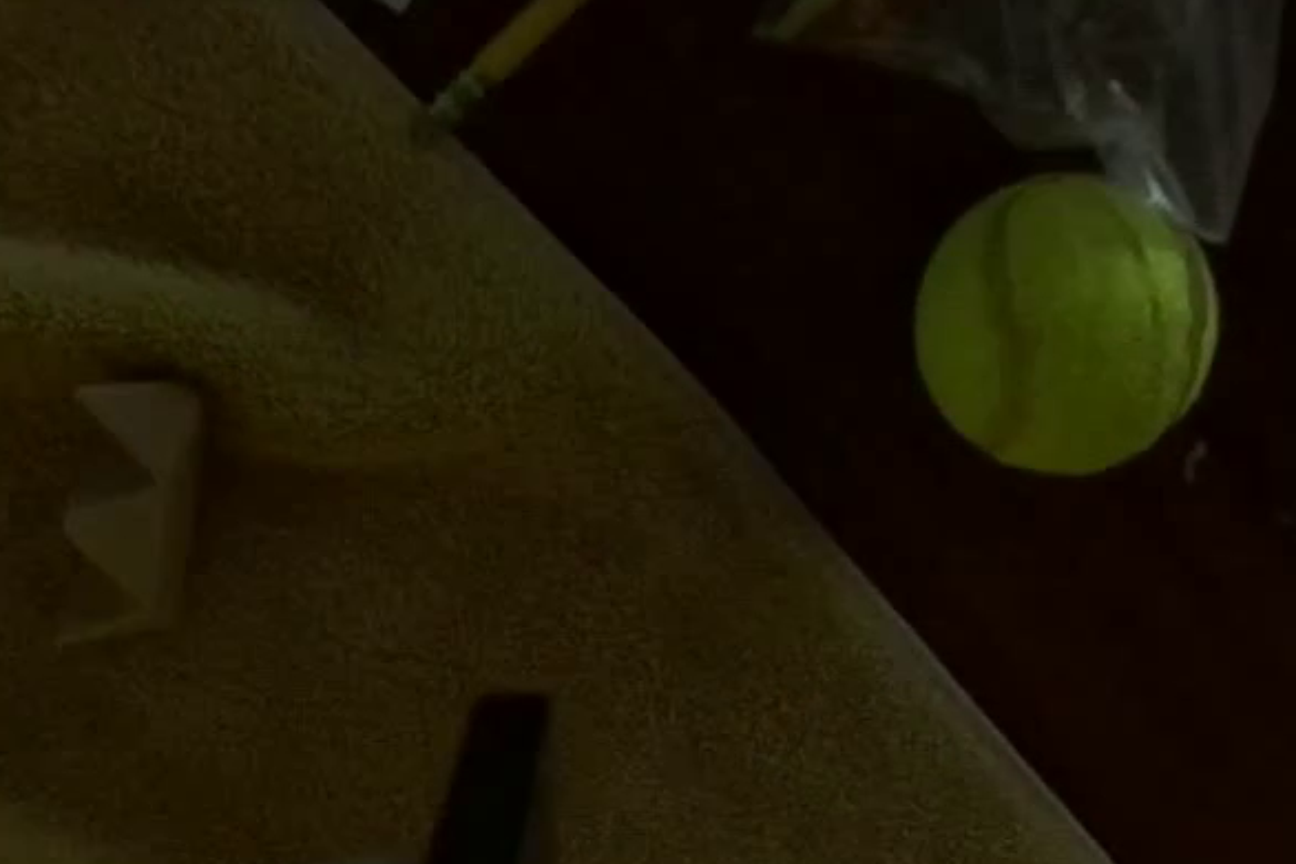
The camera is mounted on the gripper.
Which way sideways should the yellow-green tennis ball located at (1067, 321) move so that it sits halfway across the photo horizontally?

left

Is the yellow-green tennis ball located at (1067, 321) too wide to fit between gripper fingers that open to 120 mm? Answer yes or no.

no

